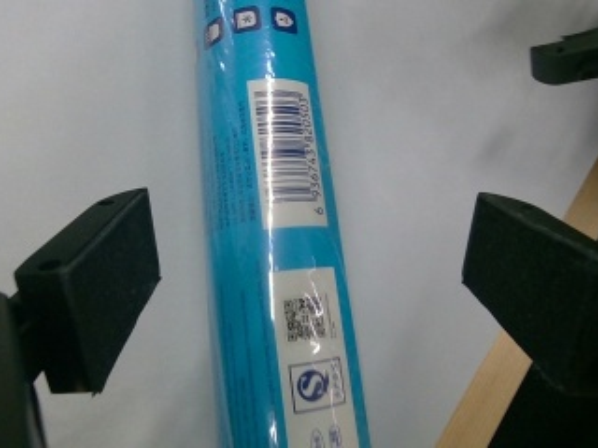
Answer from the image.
1. How far apart, point to point, are the surface at 509,234 and the barcode label @ 288,148 in centimeters? Leave out the unit.
9
2. How far apart, point to point, are the surface at 260,292 and the surface at 264,400 in centimeters? Leave out the unit.
4
3. How far apart, point to point, are the surface at 19,189 and the surface at 451,150 in centimeters? Leave out the unit.
23
4. How far apart, point to point, are the surface at 512,239 and the surface at 256,238 in centimeters? Leave out the unit.
8
5. The barcode label @ 288,148 — depth in centimeters? Leave out the unit.
15
6. How far does the camera sit from the surface at 264,400 in centimeters? Leave out the unit.
13
